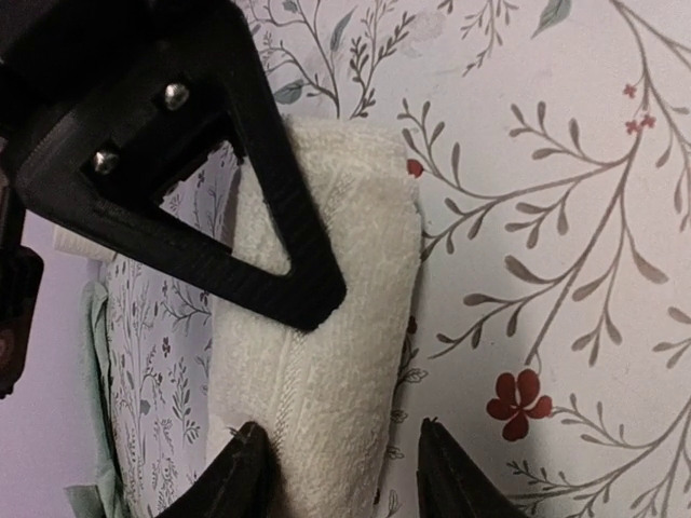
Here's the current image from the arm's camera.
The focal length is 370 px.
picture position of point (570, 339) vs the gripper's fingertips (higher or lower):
higher
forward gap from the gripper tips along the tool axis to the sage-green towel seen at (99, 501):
9cm
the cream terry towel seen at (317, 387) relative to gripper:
left 1cm, up 2cm and forward 0cm
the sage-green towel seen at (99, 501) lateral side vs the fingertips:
left
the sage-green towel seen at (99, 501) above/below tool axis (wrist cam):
down 32cm
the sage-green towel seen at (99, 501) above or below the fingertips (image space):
below
